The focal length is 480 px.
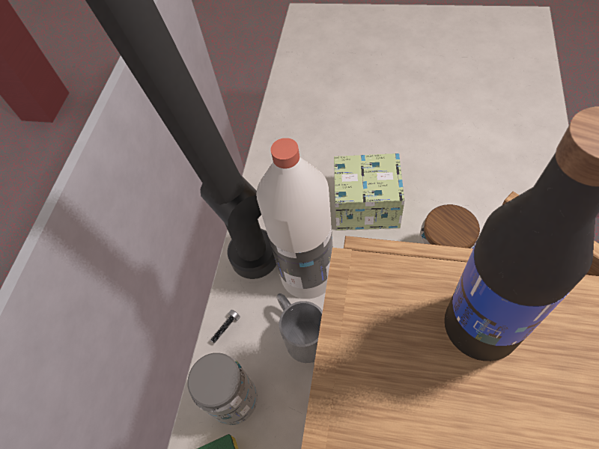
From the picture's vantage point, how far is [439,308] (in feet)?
1.330

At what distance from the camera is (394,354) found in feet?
1.276

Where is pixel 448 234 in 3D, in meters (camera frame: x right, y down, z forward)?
(0.207, 0.014, 0.667)

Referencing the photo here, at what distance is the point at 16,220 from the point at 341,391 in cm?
197.4

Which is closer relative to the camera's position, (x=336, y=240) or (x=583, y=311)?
(x=583, y=311)

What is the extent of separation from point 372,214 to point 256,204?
219 mm

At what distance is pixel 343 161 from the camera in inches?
31.03

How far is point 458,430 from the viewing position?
35.6 centimetres

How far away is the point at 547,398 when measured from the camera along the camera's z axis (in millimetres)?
361

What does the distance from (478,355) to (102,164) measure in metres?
0.755

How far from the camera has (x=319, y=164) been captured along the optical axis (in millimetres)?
896

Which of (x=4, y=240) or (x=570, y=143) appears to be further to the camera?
(x=4, y=240)

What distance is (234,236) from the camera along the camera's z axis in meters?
0.702

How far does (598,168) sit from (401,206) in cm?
55.5

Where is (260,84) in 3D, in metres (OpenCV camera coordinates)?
(-0.178, -0.646, 2.229)

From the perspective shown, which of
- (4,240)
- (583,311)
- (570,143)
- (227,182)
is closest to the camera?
(570,143)

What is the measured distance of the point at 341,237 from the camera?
0.811 metres
